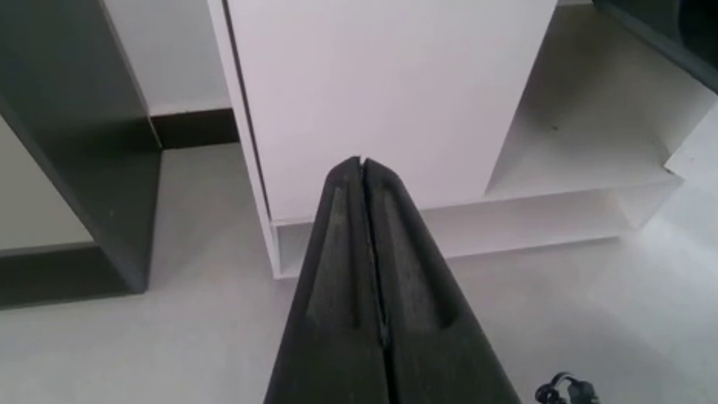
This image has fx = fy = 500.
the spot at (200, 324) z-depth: 63.5 centimeters
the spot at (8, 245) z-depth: 51.6 centimeters
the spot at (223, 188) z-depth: 75.8 centimeters
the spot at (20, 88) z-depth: 39.7 centimeters
